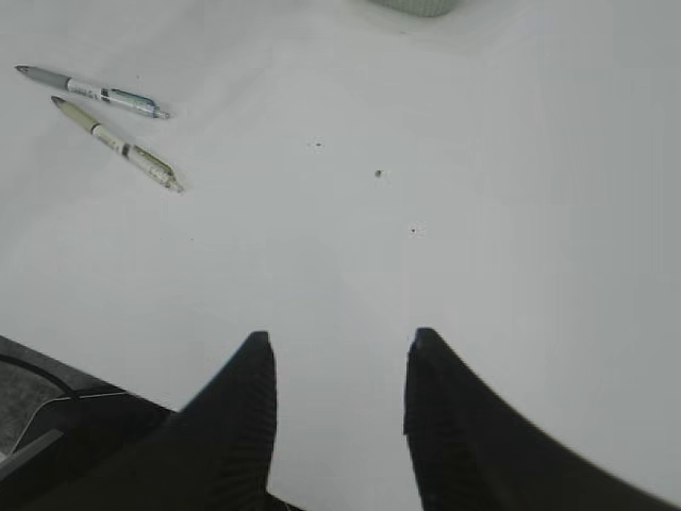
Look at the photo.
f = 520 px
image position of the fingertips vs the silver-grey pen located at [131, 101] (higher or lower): lower
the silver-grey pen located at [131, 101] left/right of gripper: left
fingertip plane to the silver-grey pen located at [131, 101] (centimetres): 37.1
